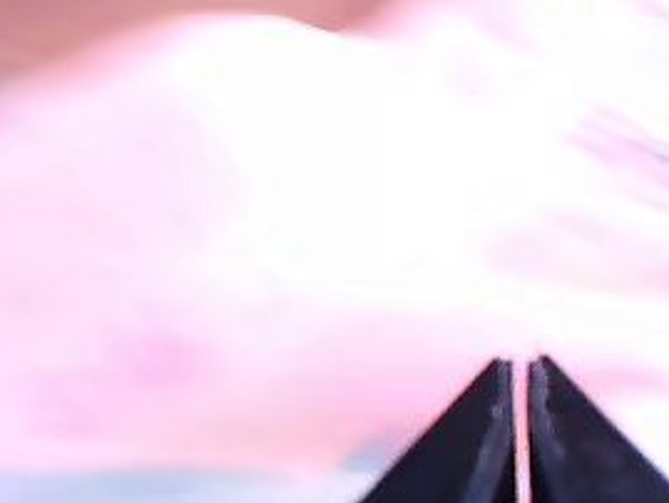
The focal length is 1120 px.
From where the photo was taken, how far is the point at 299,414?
0.219 m

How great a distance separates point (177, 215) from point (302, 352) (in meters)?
0.041

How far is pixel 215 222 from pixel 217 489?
2.26 inches

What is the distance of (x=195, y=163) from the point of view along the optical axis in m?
0.250

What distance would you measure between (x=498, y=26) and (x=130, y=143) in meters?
0.095

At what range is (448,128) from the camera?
26.0 centimetres

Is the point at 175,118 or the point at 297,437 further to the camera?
the point at 175,118

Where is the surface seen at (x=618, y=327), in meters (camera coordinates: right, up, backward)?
(0.059, -0.016, -0.233)

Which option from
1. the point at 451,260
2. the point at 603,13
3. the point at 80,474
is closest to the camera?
the point at 80,474

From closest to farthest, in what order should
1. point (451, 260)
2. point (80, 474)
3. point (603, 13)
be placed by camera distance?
1. point (80, 474)
2. point (451, 260)
3. point (603, 13)

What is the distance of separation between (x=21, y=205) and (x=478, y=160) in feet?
0.320

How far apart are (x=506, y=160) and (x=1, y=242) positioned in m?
0.108

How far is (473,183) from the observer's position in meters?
0.252

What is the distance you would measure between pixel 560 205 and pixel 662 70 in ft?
0.174

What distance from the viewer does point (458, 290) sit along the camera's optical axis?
23.6cm

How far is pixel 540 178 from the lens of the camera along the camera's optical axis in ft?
0.831

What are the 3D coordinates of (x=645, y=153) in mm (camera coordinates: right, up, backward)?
(73, 23, -260)

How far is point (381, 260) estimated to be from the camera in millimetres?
239

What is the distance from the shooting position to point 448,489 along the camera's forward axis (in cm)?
10.0

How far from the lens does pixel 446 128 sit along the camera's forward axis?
0.260 metres

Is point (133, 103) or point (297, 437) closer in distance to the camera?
point (297, 437)

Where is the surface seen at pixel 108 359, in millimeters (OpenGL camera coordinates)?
(-42, -20, -224)

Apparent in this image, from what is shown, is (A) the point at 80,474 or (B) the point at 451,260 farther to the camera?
(B) the point at 451,260
